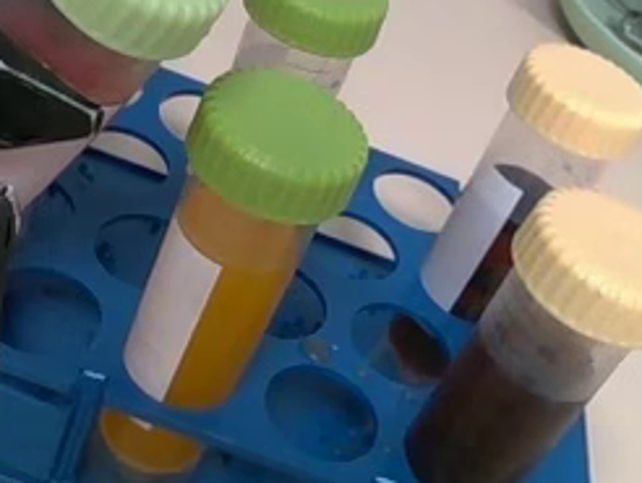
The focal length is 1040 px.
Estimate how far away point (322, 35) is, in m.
0.243
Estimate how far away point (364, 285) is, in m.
0.282
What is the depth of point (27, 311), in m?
0.245
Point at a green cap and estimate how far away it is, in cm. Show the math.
Pixel: (277, 147)
Edges: (200, 111), (360, 182)
Apparent size = √((360 - 200)² + (182 - 111)²) = 175 px
Actual size ≈ 3.3 cm
Depth = focal length · actual size / apparent size = 1040 · 3.3 / 175 = 19.6 cm
